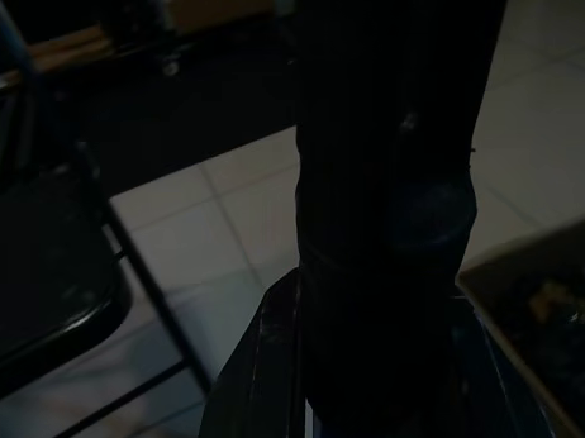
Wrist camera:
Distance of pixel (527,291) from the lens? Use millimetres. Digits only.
751
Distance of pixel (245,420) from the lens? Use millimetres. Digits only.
63
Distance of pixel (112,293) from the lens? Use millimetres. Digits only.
624
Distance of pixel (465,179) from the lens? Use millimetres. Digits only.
69
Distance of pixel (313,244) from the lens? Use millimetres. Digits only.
64
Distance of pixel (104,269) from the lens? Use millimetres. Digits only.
663
